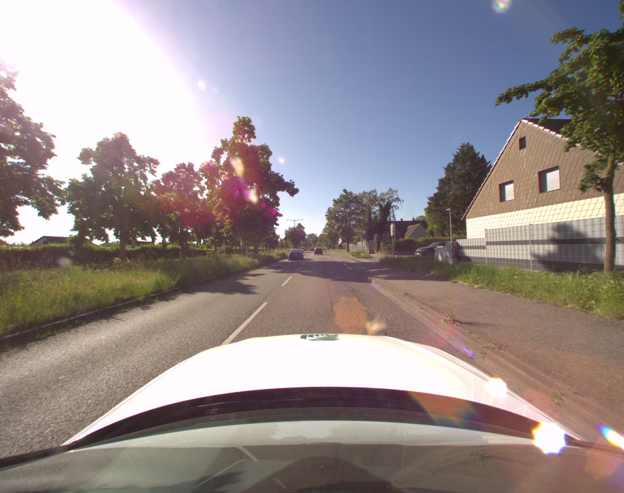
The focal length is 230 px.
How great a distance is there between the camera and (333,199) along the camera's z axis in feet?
142

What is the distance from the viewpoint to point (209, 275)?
11953mm

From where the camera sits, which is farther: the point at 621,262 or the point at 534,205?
the point at 534,205

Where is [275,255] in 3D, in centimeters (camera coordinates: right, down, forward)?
(-522, 131, 2958)

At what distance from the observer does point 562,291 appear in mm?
4812

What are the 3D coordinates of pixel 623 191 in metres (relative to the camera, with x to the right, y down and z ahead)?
(11.89, -2.04, 9.05)

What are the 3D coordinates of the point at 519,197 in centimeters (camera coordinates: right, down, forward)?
(1142, -263, 1312)

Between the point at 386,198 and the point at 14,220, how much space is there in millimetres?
53169

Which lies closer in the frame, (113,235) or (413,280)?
(413,280)

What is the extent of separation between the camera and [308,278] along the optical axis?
12071 millimetres

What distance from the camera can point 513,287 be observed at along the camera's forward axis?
5822 millimetres

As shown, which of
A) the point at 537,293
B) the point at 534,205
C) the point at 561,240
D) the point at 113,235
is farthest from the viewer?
the point at 113,235

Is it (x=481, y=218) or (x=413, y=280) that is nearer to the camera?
(x=413, y=280)

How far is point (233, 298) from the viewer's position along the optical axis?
25.0 ft

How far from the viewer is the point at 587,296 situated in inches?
174

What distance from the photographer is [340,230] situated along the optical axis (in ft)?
137

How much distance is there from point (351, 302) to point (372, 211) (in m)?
49.5

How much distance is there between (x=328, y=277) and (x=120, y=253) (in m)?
26.9

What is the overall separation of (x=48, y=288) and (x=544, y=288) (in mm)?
11559

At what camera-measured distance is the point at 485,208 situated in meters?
15.5

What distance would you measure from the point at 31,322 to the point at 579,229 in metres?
14.7

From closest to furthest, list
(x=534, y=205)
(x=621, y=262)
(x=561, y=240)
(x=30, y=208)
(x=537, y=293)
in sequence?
(x=537, y=293) → (x=621, y=262) → (x=561, y=240) → (x=534, y=205) → (x=30, y=208)

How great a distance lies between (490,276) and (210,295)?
30.3ft
